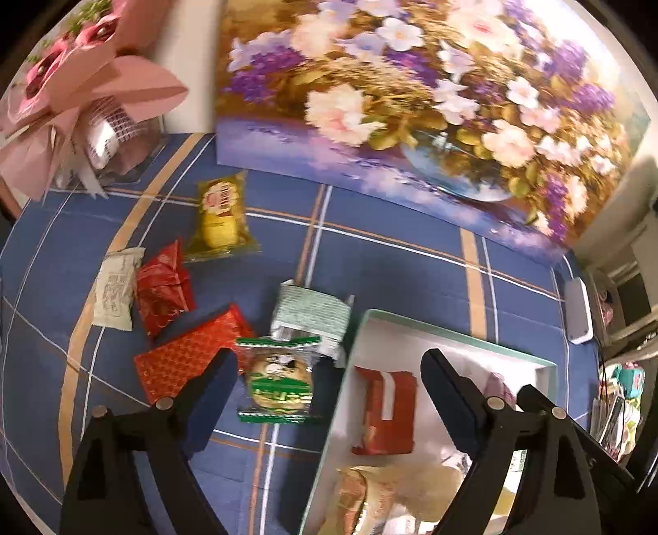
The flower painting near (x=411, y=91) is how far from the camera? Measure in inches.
around 7.8 in
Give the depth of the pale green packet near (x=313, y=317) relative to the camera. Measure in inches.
around 8.0 in
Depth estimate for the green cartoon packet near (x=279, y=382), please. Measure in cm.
around 17.6 cm
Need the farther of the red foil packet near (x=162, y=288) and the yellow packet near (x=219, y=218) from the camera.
the yellow packet
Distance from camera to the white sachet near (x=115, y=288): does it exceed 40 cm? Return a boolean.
false
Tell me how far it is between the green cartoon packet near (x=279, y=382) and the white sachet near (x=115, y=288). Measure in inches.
around 7.5 in
